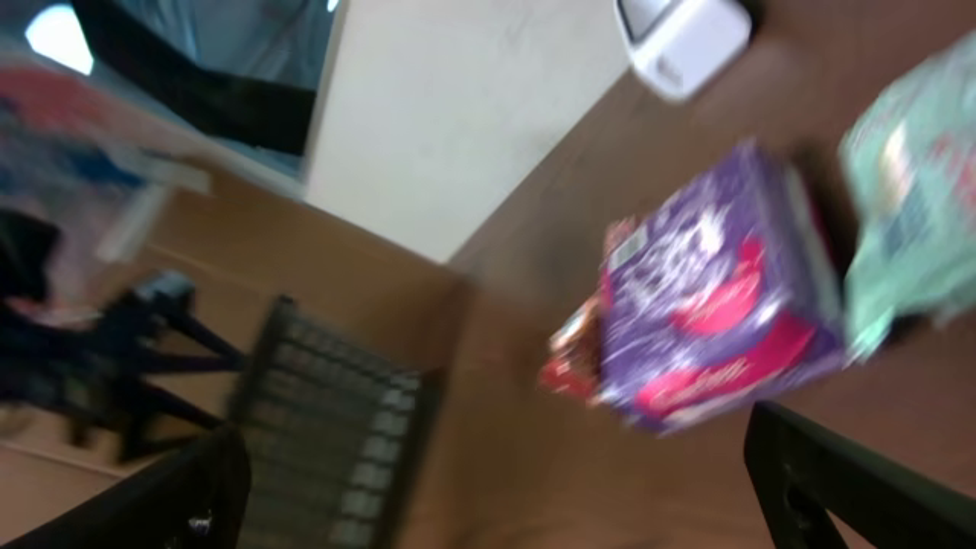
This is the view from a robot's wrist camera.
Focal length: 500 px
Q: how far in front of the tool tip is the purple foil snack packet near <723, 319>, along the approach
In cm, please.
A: It's 11.8 cm.
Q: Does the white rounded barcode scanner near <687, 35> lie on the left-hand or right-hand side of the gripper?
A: Right, judging by the image.
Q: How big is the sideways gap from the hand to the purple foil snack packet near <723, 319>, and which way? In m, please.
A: Best guess: 0.105 m to the right.
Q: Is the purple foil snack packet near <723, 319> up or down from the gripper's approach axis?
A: For pointing at the purple foil snack packet near <723, 319>, the required vertical shift in the tool frame is down.
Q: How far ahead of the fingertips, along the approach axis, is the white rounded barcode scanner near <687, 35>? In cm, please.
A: Approx. 36.6 cm.
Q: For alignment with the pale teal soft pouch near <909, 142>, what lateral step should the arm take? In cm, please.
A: About 16.7 cm to the right.
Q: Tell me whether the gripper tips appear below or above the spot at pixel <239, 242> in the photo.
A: In the photo, the gripper tips are below the spot at pixel <239, 242>.
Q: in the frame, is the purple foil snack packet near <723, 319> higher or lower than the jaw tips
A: In the frame, the purple foil snack packet near <723, 319> appears higher than the jaw tips.
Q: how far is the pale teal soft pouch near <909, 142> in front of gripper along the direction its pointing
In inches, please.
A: About 5.0 in.
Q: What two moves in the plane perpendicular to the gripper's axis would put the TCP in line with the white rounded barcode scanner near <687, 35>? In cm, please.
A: Go 16.0 cm to the right and 8.0 cm up.
